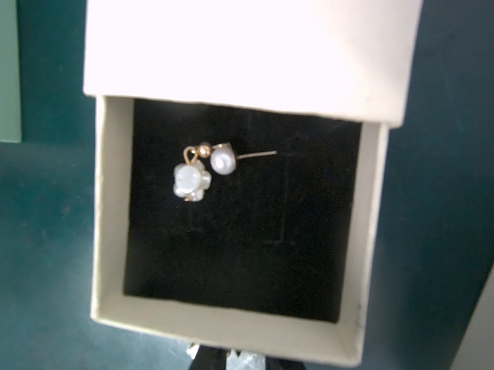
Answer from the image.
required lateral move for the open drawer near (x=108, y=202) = left
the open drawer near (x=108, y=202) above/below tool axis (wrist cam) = up by 0.05 metres
